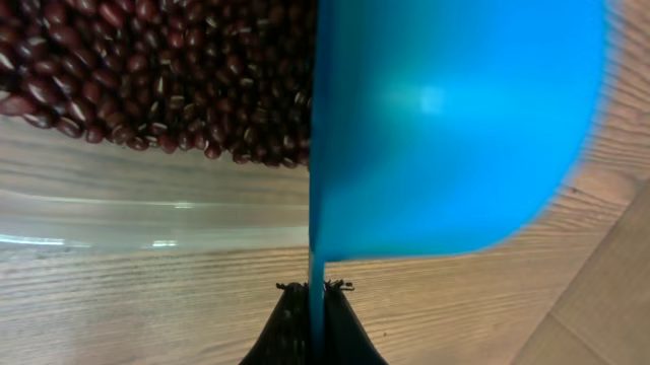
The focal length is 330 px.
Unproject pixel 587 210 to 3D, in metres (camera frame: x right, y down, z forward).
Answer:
(0.291, 0.032, 0.357)

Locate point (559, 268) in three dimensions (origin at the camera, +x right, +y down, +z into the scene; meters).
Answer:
(0.292, 0.108, 0.403)

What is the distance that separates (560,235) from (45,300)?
44.4 cm

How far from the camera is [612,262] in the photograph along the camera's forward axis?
41.1 cm

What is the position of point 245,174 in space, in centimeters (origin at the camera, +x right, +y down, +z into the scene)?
(-4.0, -0.3, 17.1)

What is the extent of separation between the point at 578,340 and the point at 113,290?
0.554 m

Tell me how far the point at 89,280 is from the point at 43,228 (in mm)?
36

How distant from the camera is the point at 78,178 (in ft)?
0.461

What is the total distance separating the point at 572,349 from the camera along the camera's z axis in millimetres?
448

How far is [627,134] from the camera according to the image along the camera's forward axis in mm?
310

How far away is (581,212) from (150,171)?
41.4 centimetres

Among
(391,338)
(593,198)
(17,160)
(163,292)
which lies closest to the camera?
(17,160)

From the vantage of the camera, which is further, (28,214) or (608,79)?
(608,79)

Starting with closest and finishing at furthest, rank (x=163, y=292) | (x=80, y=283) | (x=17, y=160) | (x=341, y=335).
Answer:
(x=341, y=335), (x=17, y=160), (x=80, y=283), (x=163, y=292)

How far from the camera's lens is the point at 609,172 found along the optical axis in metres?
0.335

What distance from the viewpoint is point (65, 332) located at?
173 mm

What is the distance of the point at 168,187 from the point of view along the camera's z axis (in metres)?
0.158

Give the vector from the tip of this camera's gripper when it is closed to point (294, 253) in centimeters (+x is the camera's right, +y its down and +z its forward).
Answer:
(-1.8, 1.2, 11.7)

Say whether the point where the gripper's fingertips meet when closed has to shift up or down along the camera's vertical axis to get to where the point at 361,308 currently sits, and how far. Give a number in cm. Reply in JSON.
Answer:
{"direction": "down", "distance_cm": 7.1}

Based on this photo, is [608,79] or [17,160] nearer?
[17,160]

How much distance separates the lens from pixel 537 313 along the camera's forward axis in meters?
0.451

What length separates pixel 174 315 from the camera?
19.8 cm

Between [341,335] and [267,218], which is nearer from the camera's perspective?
[341,335]

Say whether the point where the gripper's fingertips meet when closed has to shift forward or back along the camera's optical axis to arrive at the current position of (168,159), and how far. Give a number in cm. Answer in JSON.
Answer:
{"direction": "forward", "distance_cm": 5.7}

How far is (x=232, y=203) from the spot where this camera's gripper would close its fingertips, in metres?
0.097

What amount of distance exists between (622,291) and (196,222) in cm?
50.6

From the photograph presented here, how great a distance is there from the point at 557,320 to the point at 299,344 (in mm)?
548
